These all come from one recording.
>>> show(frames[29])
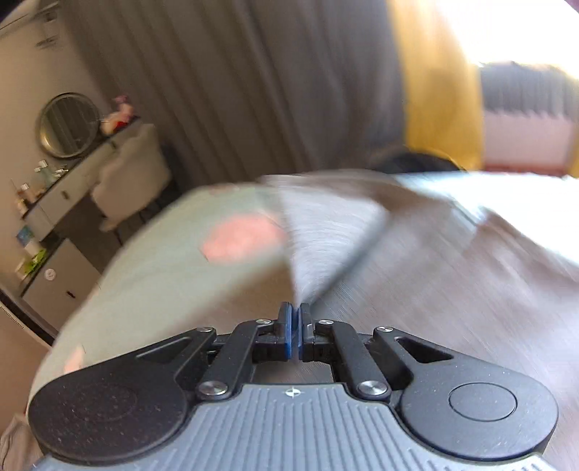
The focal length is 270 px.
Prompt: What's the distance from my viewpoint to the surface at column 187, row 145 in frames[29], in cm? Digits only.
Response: 128.3

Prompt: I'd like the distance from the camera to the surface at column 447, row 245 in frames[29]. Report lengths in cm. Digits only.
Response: 21.9

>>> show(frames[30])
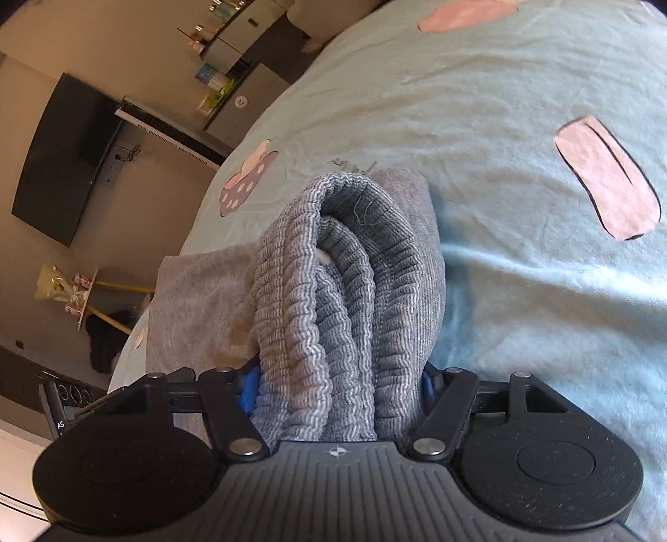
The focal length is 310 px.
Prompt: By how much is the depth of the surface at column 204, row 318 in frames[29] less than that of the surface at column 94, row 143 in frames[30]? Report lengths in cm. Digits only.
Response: 92.0

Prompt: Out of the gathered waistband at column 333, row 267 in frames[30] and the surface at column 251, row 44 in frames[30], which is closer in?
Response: gathered waistband at column 333, row 267 in frames[30]

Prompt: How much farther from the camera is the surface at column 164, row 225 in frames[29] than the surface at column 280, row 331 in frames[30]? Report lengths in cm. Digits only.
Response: 38.4

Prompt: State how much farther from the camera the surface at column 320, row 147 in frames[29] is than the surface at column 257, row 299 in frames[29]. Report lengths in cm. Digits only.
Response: 72.8

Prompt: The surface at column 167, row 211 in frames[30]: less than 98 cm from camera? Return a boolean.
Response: false

